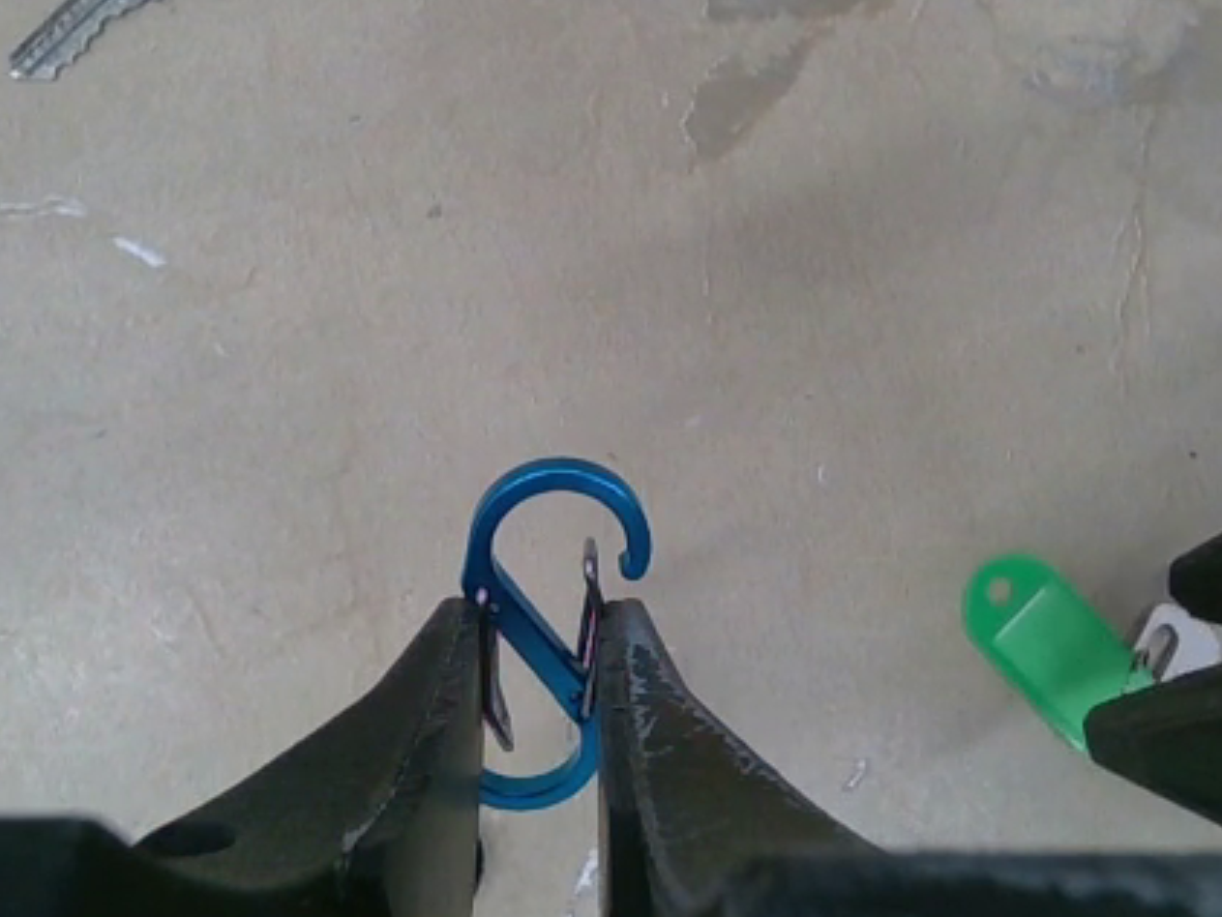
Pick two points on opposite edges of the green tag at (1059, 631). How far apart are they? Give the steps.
True span ≈ 2.2 cm
Endpoints: (1010, 681), (1086, 605)
Span in pixels = sqrt((1086 - 1010)^2 + (681 - 605)^2) = 107 px
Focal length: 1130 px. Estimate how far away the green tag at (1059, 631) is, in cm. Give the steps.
Depth = focal length * true span / span in pixels = 1130 * 2.2 / 107 = 23.2 cm
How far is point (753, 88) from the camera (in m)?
0.23
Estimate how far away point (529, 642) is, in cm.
14.1
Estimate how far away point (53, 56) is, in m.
0.20
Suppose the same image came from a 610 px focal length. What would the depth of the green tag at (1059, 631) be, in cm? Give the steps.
Depth = focal length * true span / span in pixels = 610 * 2.2 / 107 = 12.5 cm
